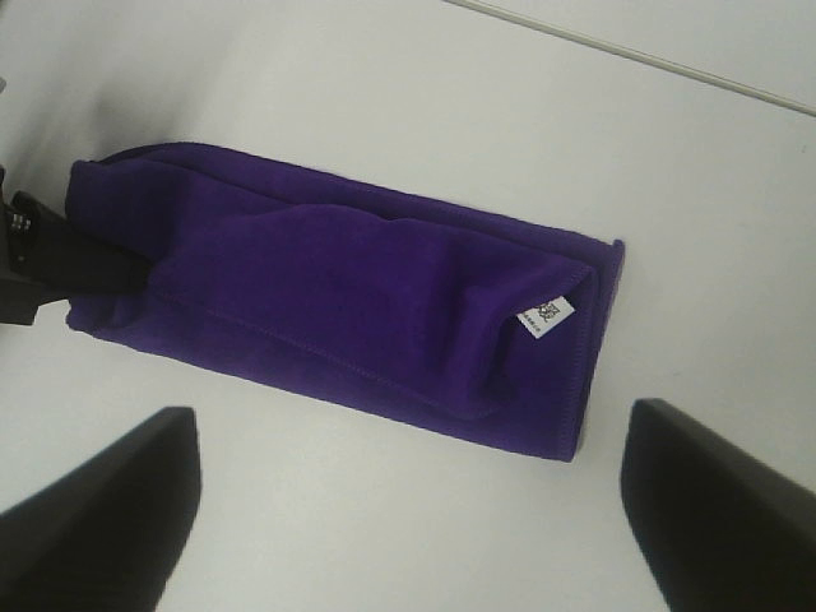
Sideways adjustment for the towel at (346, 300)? 29 millimeters left
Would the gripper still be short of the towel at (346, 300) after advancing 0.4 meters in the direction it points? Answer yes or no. no
